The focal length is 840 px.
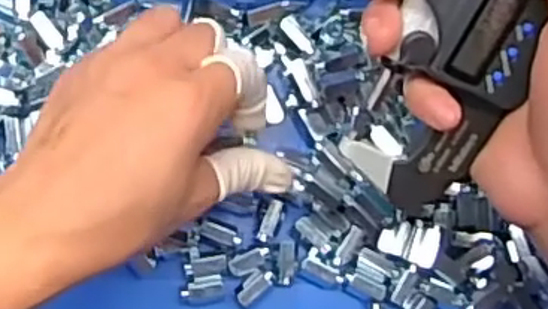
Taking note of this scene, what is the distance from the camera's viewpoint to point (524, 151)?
1.029 feet

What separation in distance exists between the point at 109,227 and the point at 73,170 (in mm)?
25

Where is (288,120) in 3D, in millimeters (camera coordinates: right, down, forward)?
(7, -17, 420)

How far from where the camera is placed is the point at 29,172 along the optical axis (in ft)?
1.028

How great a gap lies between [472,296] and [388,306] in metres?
0.041

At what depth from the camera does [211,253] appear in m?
0.414

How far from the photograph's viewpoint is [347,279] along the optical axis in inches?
16.35

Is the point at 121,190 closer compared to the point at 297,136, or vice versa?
the point at 121,190

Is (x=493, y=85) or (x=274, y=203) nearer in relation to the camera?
(x=493, y=85)

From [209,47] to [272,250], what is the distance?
4.49 inches

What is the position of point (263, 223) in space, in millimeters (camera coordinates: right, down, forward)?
(-5, 34, 413)

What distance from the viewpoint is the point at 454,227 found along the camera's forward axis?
41.9cm

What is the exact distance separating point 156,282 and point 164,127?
4.73 inches

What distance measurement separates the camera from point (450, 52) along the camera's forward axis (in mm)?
310

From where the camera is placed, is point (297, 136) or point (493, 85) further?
point (297, 136)

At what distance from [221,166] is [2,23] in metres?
0.139

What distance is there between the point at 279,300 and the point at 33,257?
6.13 inches

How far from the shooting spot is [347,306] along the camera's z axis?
419 millimetres

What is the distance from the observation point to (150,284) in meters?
0.408

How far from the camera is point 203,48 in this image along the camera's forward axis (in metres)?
0.347

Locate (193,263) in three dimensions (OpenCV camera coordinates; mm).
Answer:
(-40, 54, 412)
